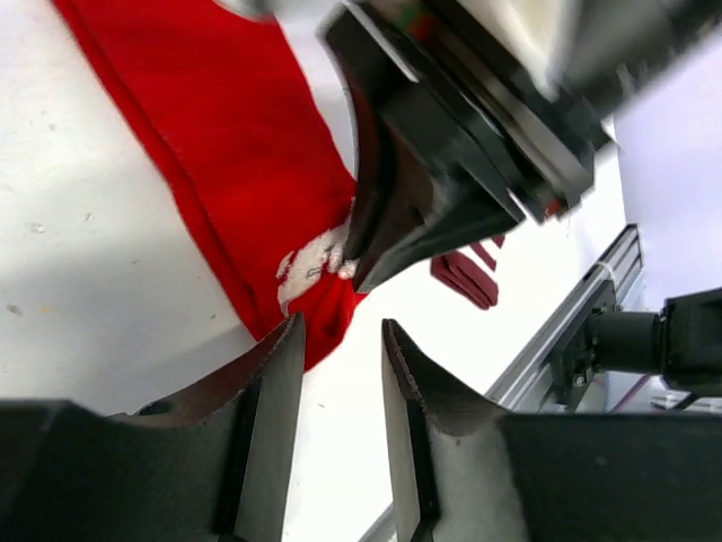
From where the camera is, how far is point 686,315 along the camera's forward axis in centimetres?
39.1

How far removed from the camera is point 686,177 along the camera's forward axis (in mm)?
594

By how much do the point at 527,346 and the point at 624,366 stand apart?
0.139 m

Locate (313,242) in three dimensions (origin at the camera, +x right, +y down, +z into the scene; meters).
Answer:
(-0.020, -0.014, 0.194)

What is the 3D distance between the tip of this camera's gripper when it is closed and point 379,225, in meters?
0.042

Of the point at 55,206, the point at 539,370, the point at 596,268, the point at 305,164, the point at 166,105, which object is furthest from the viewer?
the point at 596,268

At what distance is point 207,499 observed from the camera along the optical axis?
61 mm

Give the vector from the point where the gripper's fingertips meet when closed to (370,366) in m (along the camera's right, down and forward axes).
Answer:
(0.012, 0.031, 0.083)

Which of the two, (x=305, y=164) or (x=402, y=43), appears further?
(x=305, y=164)

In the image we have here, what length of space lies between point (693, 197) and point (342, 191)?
2.004 ft

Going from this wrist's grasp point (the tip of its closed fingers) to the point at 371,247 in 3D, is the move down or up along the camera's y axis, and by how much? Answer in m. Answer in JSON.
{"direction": "up", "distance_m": 0.028}

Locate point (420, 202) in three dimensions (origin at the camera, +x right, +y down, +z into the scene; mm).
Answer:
(18, -22, 134)

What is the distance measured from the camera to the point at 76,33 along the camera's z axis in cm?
13.7

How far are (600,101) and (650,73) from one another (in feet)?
0.049

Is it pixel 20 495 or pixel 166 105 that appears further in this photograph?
pixel 166 105

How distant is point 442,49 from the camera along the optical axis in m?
0.101

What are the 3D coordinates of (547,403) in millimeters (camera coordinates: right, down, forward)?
(171, 118, 399)

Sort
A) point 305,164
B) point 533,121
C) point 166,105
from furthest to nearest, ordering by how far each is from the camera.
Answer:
point 305,164
point 166,105
point 533,121

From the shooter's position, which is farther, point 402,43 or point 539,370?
point 539,370

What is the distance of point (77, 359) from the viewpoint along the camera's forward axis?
0.135 metres

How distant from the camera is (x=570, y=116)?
102 mm

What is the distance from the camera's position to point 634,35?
108mm

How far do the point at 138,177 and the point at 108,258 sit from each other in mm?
29

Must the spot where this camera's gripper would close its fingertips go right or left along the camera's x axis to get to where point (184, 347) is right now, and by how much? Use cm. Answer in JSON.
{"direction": "left", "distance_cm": 5.8}

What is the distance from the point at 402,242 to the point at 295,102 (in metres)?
0.087

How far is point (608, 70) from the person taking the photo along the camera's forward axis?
0.112 metres

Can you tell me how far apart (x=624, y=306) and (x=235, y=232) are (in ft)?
1.947
